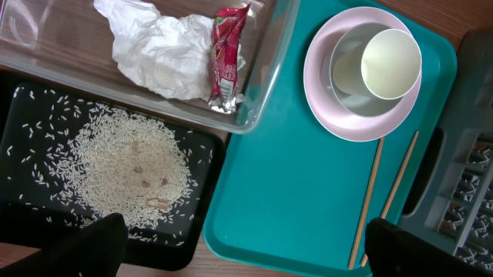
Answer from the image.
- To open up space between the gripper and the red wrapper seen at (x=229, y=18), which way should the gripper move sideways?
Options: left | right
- right
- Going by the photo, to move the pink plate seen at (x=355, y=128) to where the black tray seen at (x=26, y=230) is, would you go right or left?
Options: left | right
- left
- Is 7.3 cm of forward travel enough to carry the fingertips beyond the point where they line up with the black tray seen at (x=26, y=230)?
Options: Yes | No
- No
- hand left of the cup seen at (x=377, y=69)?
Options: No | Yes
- Yes
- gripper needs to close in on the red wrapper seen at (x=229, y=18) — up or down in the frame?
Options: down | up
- up
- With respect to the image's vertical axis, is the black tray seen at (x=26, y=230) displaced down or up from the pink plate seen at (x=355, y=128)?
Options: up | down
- down
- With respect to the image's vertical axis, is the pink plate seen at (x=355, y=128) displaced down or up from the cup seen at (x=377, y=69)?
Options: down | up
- down
